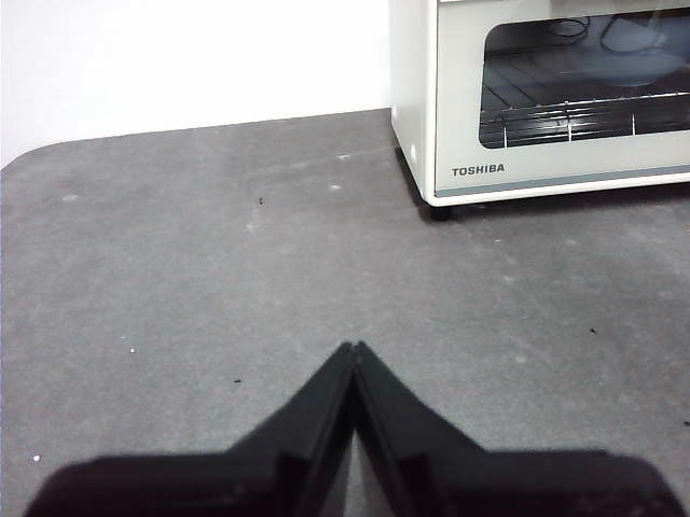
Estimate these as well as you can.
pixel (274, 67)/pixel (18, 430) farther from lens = pixel (274, 67)
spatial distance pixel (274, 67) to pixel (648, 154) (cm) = 48
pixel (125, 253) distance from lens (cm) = 42
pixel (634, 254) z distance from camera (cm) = 36
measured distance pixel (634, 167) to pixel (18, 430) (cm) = 46
